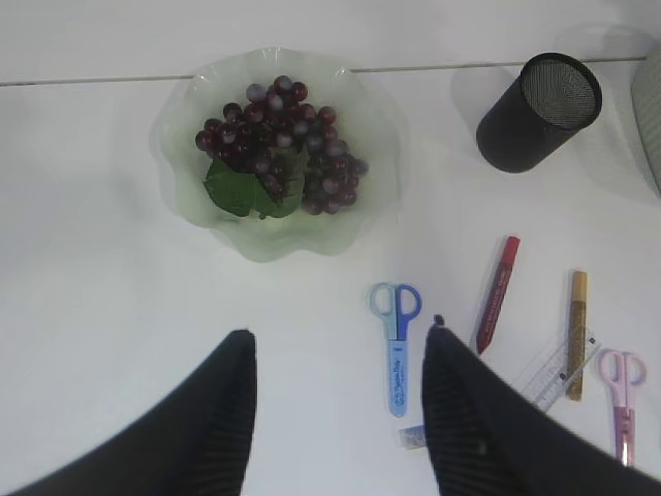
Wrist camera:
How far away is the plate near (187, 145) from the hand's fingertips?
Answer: About 39.0 cm
